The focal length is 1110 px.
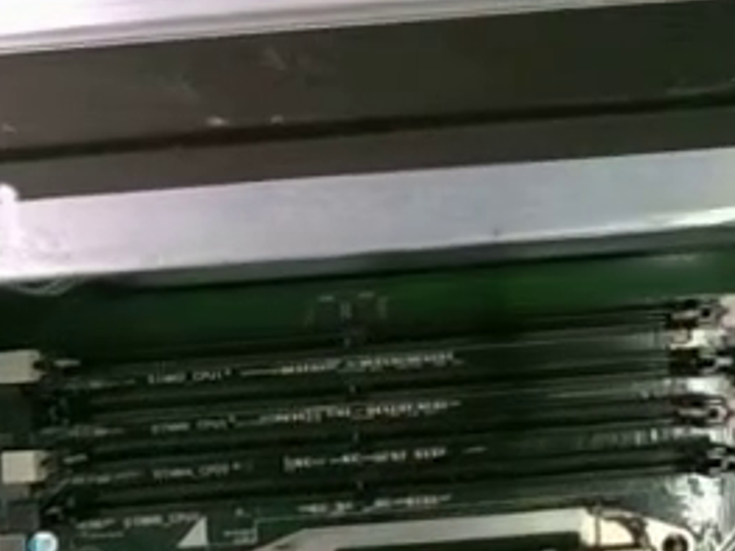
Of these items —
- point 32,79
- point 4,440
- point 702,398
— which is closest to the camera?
point 32,79

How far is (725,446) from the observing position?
232 mm

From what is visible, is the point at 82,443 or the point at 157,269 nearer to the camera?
the point at 157,269

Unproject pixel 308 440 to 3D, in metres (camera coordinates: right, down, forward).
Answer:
(-0.013, 0.035, 0.235)

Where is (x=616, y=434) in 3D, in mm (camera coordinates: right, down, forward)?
(53, 34, 241)

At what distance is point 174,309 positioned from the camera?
23.6 centimetres

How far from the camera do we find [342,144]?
91mm

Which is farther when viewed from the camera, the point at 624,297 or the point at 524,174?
the point at 624,297

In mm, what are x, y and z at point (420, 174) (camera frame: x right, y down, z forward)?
(4, -8, 92)

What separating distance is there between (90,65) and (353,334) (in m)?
0.154

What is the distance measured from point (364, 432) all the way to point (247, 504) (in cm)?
3.0

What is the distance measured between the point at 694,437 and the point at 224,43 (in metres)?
0.178

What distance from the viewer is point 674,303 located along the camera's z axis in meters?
0.243

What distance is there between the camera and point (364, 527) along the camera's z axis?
23.5 cm

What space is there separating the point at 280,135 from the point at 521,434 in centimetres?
16.0

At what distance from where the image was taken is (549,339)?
0.791 ft

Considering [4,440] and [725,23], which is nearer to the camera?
[725,23]

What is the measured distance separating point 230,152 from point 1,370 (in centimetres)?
14.3

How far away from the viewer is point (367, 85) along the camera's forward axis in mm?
91

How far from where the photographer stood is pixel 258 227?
0.090m

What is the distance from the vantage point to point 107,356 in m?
0.234

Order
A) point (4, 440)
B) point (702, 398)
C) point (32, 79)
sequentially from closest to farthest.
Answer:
point (32, 79), point (4, 440), point (702, 398)

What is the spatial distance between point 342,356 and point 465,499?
1.58 inches
